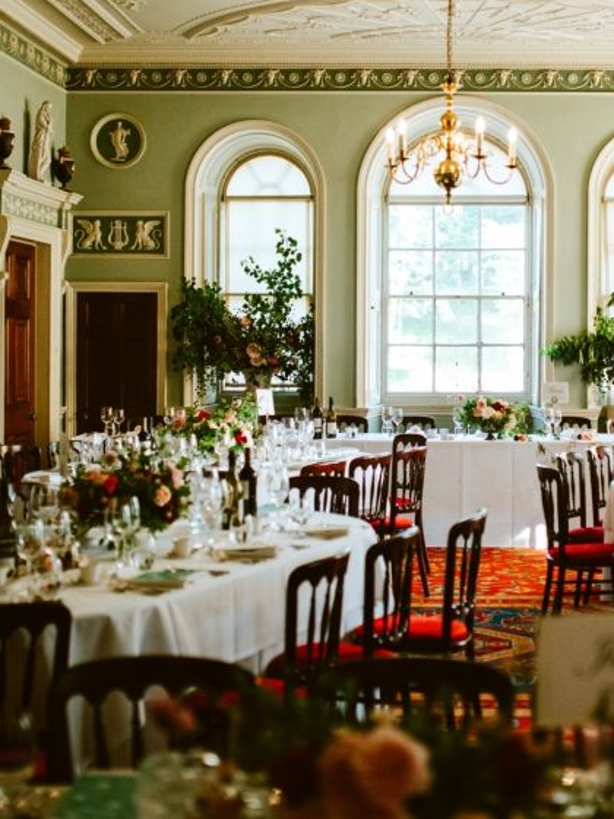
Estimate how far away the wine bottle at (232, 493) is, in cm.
552.0
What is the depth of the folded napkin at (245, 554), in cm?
493.6
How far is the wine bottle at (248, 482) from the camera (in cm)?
546.9
